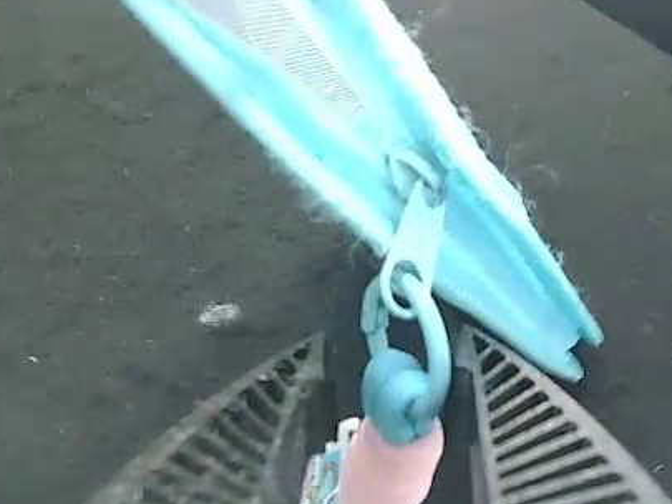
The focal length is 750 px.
For my depth test, please say which of point (48, 111) and the pink bead seen at (390, 473) is the farther object. Answer in a sentence.
Ranking point (48, 111) and the pink bead seen at (390, 473) by depth, the farther comes out as point (48, 111).
Let me know the depth of point (14, 2). Answer in a sentence.
The estimated depth of point (14, 2) from the camera is 404 millimeters.
Estimate the distance between the camera and point (641, 413). Answer in a sentence.
Point (641, 413) sits 272 millimeters from the camera.
Depth estimate for point (277, 267), please. Answer in a sentence.
Measured from the camera, point (277, 267) is 301 millimeters away.
Let me know the depth of point (0, 130). Answer in a sentence.
Point (0, 130) lies at roughly 337 millimeters from the camera.
